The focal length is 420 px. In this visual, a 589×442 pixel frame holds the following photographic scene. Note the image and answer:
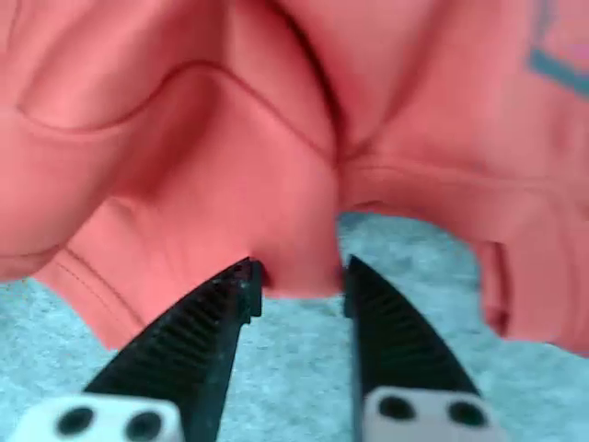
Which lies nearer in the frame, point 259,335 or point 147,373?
point 147,373

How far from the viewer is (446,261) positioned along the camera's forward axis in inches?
6.72

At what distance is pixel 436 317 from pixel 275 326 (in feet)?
0.234

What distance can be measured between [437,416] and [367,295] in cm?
4.0

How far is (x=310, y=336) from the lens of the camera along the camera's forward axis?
0.191m

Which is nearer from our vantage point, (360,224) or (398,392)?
(398,392)

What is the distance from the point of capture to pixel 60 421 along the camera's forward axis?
7.2 centimetres

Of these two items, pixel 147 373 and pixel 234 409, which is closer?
pixel 147 373

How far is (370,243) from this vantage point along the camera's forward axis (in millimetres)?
170

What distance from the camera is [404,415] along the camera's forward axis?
0.251 ft

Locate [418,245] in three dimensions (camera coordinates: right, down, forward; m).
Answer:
(0.052, 0.012, 0.168)

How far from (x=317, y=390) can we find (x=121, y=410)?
15.3 centimetres

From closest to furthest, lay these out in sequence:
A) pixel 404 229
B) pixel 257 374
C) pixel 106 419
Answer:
pixel 106 419
pixel 404 229
pixel 257 374

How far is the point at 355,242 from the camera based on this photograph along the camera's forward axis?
0.171 metres

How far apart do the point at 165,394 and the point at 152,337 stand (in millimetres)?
17

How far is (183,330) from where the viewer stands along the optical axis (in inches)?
3.87

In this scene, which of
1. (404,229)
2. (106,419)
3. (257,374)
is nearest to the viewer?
(106,419)

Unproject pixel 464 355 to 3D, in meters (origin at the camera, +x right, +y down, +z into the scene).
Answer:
(0.081, 0.065, 0.194)

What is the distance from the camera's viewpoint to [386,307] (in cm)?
10.7

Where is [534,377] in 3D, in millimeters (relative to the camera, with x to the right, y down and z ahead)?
(116, 77, 199)

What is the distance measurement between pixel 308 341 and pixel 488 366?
3.36 inches

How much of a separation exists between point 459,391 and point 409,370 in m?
0.010

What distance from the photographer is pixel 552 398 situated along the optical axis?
0.207m
